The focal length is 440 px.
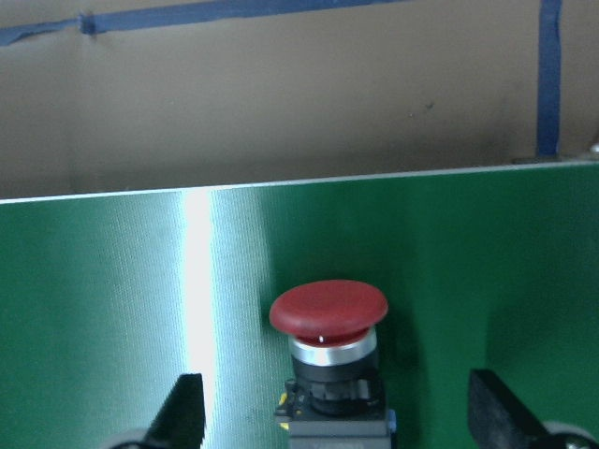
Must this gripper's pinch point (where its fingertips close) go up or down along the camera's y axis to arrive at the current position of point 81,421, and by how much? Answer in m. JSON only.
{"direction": "down", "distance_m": 0.029}

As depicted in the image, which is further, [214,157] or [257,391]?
[214,157]

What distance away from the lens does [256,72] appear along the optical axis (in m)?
0.23

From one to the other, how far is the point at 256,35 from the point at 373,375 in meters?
0.18

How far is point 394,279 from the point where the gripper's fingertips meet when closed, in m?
0.04

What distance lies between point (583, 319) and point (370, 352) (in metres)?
0.08

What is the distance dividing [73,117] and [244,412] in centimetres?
20.8

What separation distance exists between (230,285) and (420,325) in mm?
74

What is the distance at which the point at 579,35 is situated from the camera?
0.669ft

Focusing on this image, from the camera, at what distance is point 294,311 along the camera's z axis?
0.15 m

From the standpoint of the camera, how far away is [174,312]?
0.18 m

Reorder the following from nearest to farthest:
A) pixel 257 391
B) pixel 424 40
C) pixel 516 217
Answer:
pixel 516 217
pixel 257 391
pixel 424 40

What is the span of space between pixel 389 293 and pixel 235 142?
4.86 inches

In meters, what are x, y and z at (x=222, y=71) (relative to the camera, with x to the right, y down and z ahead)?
(-0.042, -0.082, 0.233)

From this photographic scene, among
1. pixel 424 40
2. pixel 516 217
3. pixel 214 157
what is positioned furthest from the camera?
pixel 214 157

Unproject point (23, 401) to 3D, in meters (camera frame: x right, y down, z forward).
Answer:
(-0.125, 0.080, 0.195)

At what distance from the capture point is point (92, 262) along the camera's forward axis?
0.593ft

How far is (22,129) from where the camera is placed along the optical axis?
25.6cm

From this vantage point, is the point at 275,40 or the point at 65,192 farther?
the point at 65,192

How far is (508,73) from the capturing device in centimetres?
21.1

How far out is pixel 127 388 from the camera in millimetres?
186

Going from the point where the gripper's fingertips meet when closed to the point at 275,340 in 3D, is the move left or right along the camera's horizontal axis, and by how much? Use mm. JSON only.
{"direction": "left", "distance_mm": 22}

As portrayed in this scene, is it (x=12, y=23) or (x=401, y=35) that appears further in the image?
(x=12, y=23)

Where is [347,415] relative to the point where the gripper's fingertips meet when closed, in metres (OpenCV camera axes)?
(0.004, 0.007, -0.012)

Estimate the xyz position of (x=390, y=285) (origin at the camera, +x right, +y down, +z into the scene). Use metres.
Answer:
(0.033, 0.023, 0.161)

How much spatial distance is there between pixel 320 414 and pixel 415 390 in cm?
3.9

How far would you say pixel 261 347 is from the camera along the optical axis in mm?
173
